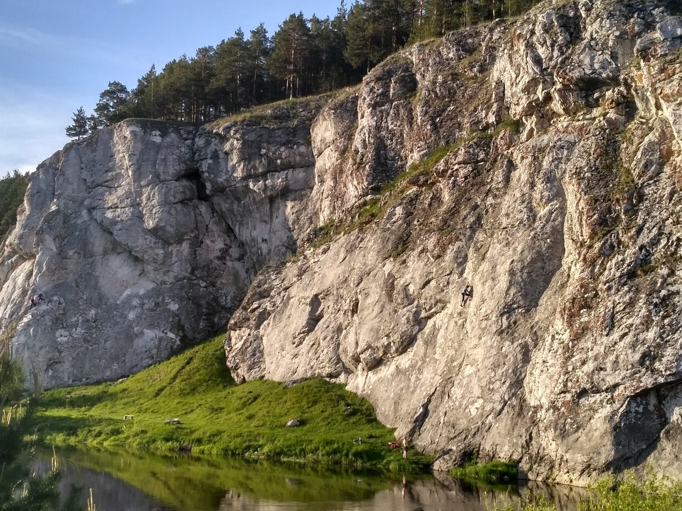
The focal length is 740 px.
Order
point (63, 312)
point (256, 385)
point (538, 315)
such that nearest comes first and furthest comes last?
point (538, 315), point (256, 385), point (63, 312)

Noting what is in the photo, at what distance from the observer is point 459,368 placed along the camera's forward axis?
151 ft

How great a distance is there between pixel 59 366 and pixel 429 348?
41.7m

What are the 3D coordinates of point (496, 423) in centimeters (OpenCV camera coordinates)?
(882, 954, 4153)

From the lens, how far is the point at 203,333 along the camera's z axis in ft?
248

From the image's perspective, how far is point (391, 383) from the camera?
51638 mm

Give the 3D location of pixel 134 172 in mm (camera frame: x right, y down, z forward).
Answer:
(-22192, -8850, 80660)

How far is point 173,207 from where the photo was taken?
259ft

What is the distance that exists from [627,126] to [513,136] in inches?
393

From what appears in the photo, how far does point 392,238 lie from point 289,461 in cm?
2068

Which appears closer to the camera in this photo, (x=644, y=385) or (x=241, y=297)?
(x=644, y=385)

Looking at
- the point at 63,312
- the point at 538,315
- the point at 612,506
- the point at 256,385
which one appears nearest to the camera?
the point at 612,506

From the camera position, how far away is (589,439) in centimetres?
3629

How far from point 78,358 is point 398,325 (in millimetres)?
37160

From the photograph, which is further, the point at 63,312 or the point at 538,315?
the point at 63,312

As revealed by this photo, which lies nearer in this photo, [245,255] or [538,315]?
[538,315]

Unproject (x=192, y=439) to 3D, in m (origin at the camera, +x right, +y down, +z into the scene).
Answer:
(-10.52, 13.10, 52.48)

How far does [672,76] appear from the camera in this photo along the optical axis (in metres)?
44.5

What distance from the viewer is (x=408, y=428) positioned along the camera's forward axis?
46.4m

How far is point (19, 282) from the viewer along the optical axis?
8024 centimetres

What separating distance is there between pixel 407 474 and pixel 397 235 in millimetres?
22841

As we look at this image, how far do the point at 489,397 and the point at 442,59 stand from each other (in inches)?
1441

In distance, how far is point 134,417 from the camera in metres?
60.0
